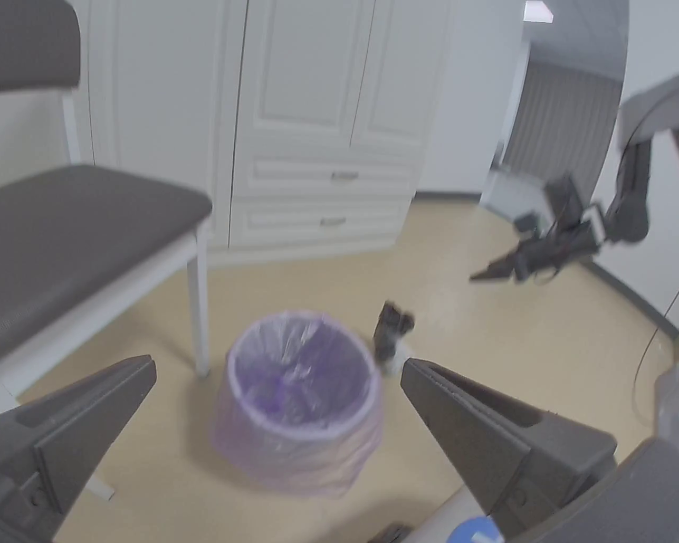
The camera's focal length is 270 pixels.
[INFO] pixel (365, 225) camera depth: 45.2 inches
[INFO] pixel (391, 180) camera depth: 42.2 inches
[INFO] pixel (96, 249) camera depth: 7.8 inches
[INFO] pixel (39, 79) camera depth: 8.1 inches
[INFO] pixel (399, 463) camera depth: 21.4 inches
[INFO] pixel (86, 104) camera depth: 15.6 inches
